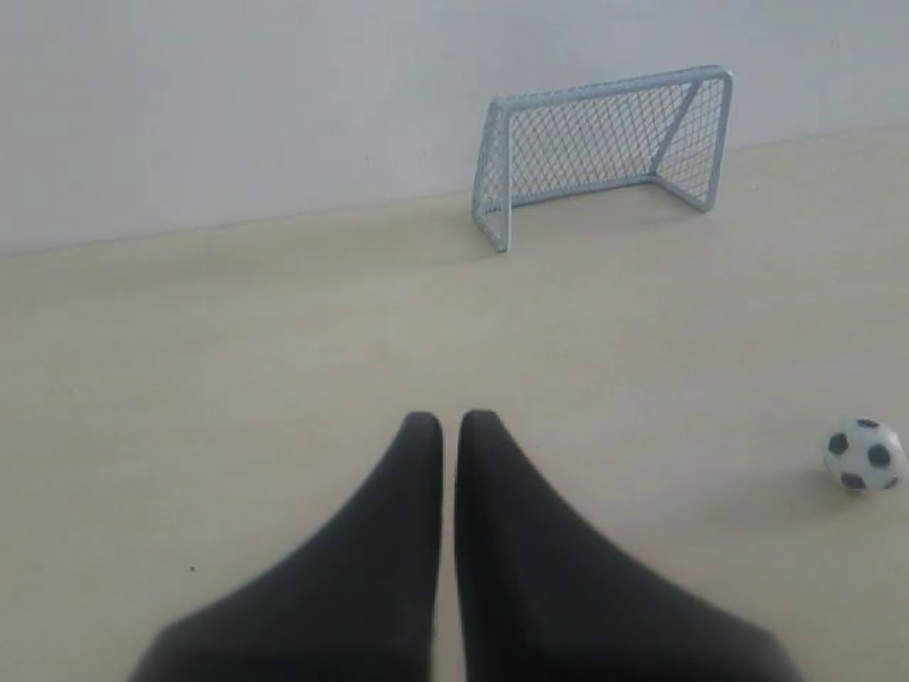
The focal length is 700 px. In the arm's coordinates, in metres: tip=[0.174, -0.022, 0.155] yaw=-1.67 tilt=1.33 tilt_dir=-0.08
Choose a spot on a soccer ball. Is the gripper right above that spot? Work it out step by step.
Soccer ball: pixel (862, 455)
Where the gripper would land: below the image
Offset right in the image ≈ 0.187 m
Offset up in the image ≈ 0.161 m
Image right, in the arm's axes = (cos(yaw), sin(yaw)) = (cos(-1.67), sin(-1.67)) = (-0.099, -0.995)
Image up, in the arm's axes = (-sin(yaw), cos(yaw)) = (0.995, -0.099)
Move = offset right × image right + offset up × image up = 0.187 × (-0.099, -0.995) + 0.161 × (0.995, -0.099) = (0.142, -0.202) m
New position = tip + move = (0.174, -0.022) + (0.142, -0.202) = (0.316, -0.224) m
Distance to move = √(0.142² + (-0.202)²) = 0.247 m
Lined up (within 0.02 m)? 0.247 ≥ 0.02, so no
